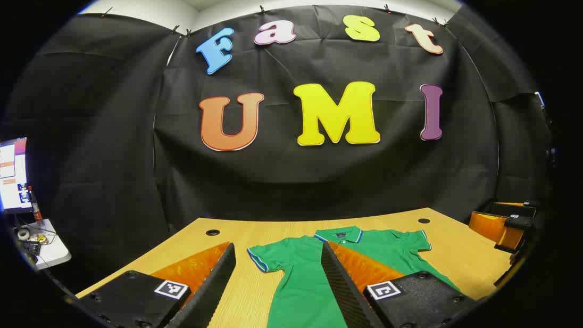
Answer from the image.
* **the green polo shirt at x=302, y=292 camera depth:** 0.24 meters
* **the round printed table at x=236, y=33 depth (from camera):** round printed table not found
